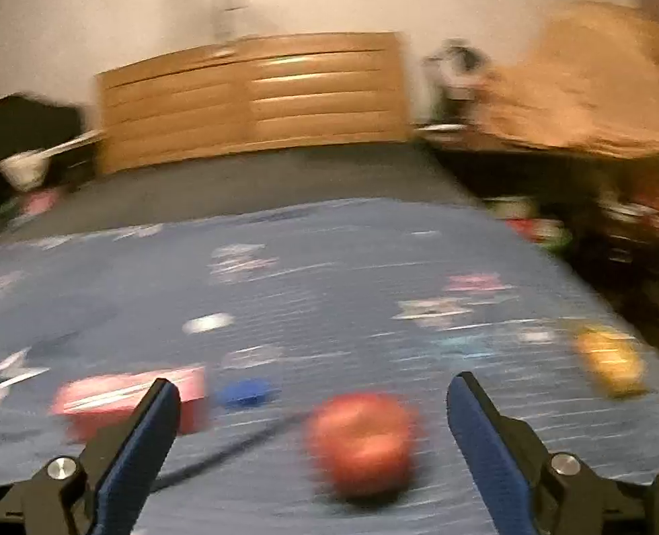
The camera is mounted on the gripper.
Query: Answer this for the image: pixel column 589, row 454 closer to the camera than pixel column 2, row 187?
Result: Yep.
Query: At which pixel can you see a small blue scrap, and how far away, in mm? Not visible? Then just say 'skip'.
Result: column 248, row 393, 381 millimetres
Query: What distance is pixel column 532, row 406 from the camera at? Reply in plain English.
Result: Roughly 320 millimetres from the viewpoint.
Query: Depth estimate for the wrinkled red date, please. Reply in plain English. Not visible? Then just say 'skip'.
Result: skip
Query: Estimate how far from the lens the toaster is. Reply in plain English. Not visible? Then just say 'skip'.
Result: skip
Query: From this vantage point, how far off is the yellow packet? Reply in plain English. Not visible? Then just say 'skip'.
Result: The yellow packet sits about 321 millimetres away.
